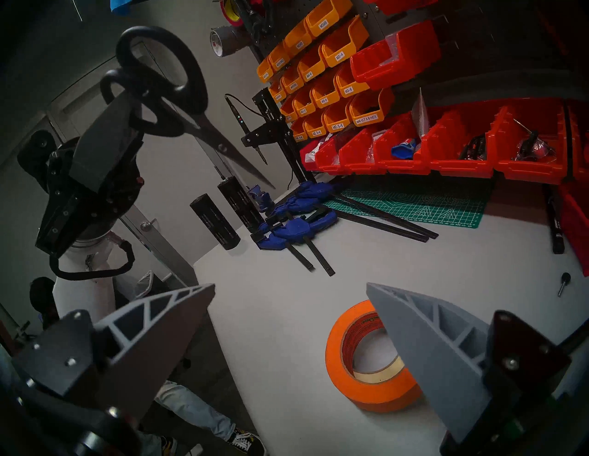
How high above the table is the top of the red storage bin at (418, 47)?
Approx. 0.308 metres.
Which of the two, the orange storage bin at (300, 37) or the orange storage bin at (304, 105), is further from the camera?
The orange storage bin at (304, 105).
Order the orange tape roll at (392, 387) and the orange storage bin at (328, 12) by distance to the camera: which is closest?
The orange tape roll.
